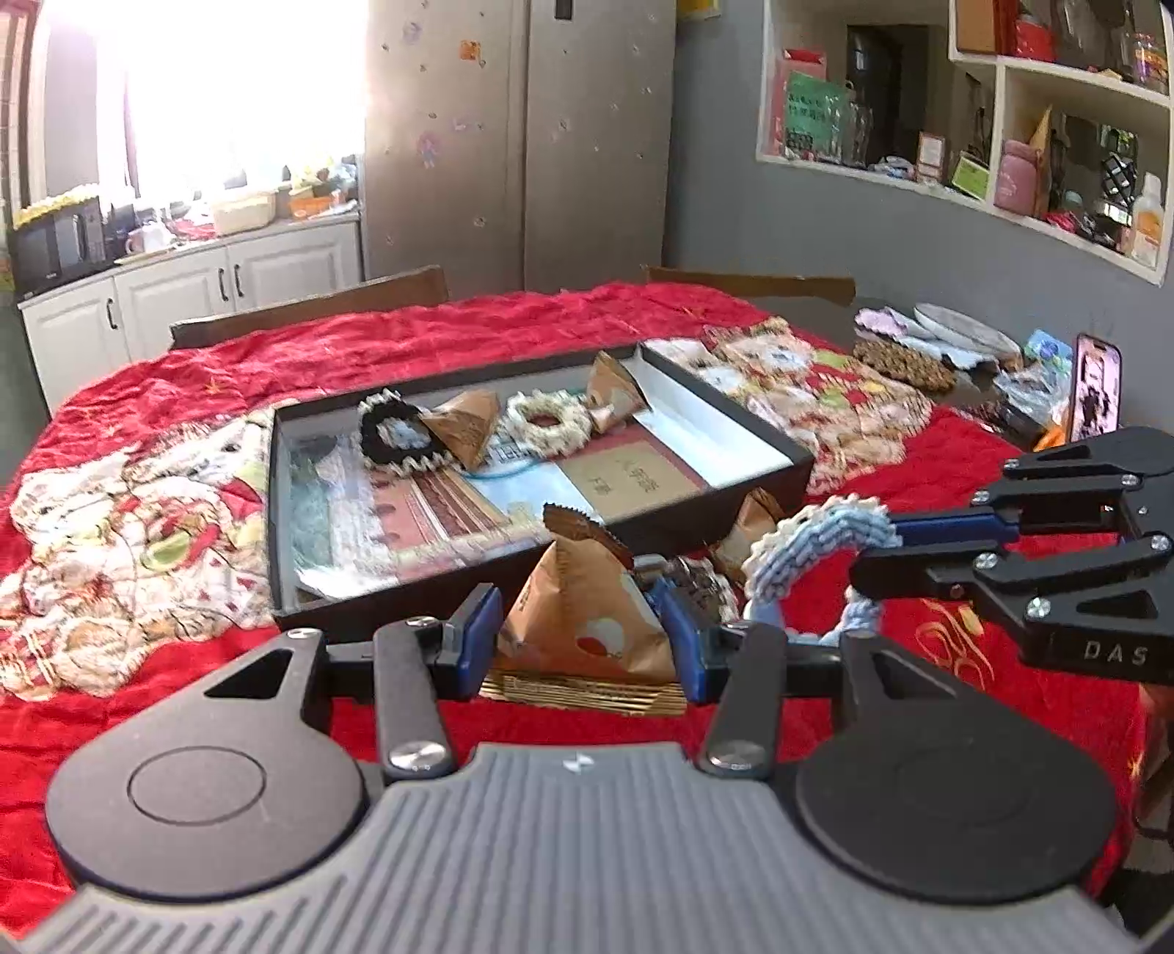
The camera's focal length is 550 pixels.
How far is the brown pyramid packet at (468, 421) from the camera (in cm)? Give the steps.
Real span ≈ 4.8 cm
Edges: (444, 444), (497, 395)
Apparent span = √((497 - 444)² + (444 - 395)²) = 72 px
Distance = focal length · real span / apparent span = 550 · 4.8 / 72 = 36.7 cm
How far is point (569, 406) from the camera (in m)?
0.408
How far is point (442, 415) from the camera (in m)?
0.354
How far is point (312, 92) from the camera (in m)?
1.551
